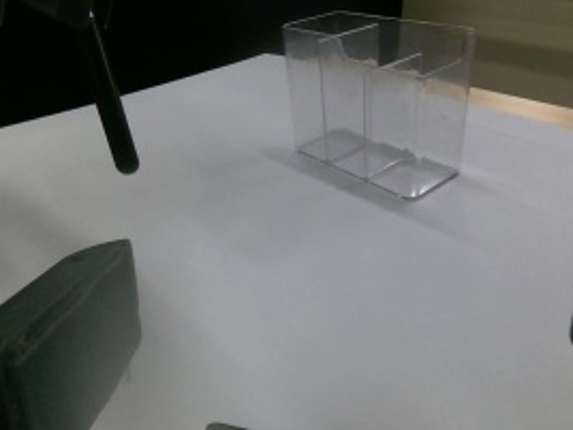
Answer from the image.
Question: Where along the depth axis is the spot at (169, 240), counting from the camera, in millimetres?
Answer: 302 millimetres, roughly.

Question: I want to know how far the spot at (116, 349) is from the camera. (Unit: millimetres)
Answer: 81 millimetres or so.

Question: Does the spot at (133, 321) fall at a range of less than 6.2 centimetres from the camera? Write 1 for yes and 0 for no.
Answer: 0

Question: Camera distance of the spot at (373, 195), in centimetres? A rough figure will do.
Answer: The spot at (373, 195) sits about 32 centimetres away.

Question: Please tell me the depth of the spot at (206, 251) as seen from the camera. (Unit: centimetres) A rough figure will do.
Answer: 29 centimetres or so.

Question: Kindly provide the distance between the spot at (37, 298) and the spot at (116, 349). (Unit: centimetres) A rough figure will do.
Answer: Somewhere around 2 centimetres.

